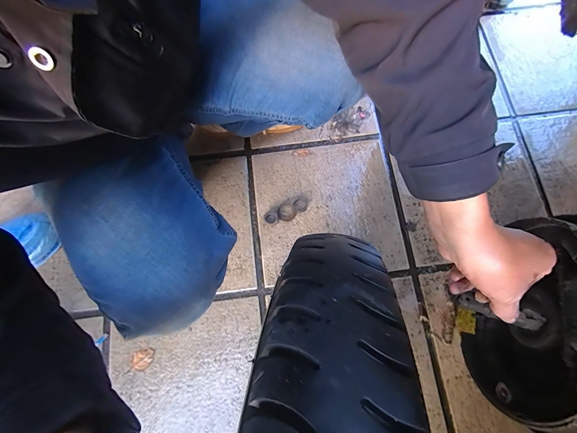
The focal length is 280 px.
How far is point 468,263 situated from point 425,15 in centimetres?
20.4

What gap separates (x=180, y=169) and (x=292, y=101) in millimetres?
168

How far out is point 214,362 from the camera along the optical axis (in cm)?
55.8

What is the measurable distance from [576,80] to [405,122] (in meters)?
0.819

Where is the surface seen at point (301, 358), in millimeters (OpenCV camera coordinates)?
(7, 73, 142)

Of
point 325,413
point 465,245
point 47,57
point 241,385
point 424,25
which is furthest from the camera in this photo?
point 241,385

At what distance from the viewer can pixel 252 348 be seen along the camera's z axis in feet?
1.866

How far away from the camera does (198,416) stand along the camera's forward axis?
0.534 meters

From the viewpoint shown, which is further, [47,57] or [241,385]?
[241,385]

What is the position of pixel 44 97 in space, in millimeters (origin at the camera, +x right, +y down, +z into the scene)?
(-154, -75, 173)

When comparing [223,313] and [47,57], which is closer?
[47,57]

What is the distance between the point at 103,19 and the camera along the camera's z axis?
0.157 m

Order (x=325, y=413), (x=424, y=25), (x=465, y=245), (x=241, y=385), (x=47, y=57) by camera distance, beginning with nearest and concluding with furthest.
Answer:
(x=325, y=413) < (x=47, y=57) < (x=424, y=25) < (x=465, y=245) < (x=241, y=385)

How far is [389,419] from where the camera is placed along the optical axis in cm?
12.1

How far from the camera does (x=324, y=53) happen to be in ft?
0.919

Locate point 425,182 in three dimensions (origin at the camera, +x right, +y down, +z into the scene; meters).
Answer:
(0.124, -0.030, 0.249)

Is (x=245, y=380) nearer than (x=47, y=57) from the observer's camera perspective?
No

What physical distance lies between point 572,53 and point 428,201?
0.875m

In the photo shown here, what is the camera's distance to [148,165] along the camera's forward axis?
341mm

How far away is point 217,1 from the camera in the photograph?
33.9 centimetres

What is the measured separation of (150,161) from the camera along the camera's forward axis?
346mm

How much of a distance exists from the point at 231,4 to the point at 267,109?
122mm

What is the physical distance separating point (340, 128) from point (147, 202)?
1.710ft
